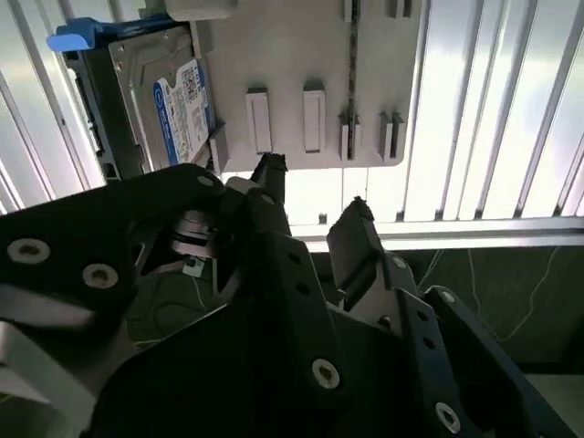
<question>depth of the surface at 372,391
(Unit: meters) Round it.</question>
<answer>0.07 meters</answer>
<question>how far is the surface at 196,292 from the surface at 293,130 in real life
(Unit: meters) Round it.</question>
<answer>1.36 meters</answer>
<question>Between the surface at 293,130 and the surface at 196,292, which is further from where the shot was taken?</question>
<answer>the surface at 196,292</answer>
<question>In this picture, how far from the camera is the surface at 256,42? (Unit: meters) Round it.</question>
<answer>0.28 meters</answer>
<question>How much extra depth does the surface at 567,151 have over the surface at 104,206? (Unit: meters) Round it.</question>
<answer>0.25 meters</answer>
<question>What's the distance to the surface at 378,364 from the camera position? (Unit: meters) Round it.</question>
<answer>0.08 meters</answer>
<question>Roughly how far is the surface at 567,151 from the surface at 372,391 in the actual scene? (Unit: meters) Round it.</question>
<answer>0.37 meters</answer>
